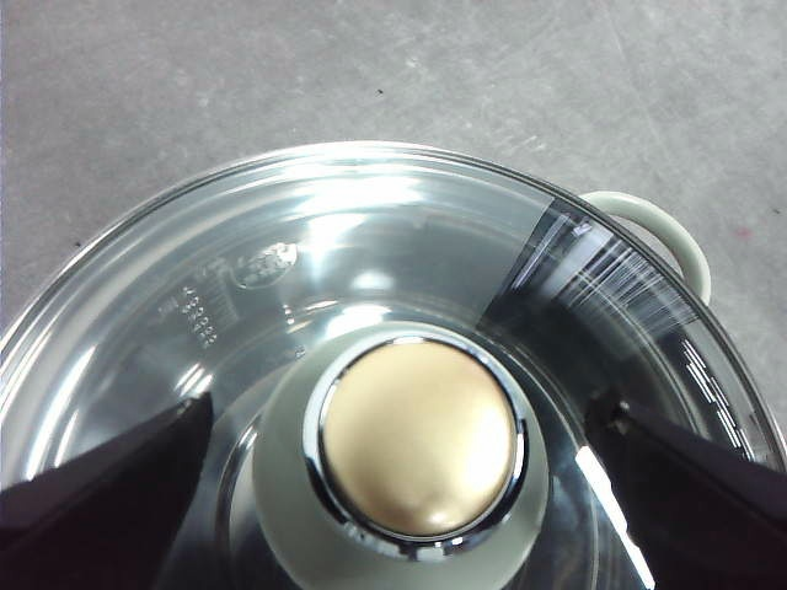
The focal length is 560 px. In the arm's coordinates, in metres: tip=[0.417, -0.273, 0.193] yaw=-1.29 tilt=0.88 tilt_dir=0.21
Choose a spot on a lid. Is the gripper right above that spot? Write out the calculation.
Lid: pixel (288, 251)
Going straight down, the gripper lands at: (402, 408)
Offset right in the picture ≈ -0.040 m
Offset up in the picture ≈ 0.079 m
Picture right, in the arm's axes = (cos(yaw), sin(yaw)) = (cos(-1.29), sin(-1.29)) = (0.277, -0.961)
Picture up, in the arm's axes = (-sin(yaw), cos(yaw)) = (0.961, 0.277)
Move = offset right · picture right + offset up · picture up = -0.040 · (0.277, -0.961) + 0.079 · (0.961, 0.277) = (0.065, 0.060) m
Target = tip + move = (0.417, -0.273) + (0.065, 0.060) = (0.482, -0.213) m
Length of the move = √(0.065² + 0.060²) = 0.088 m
Lined up (within 0.02 m)? 0.088 ≥ 0.02, so no
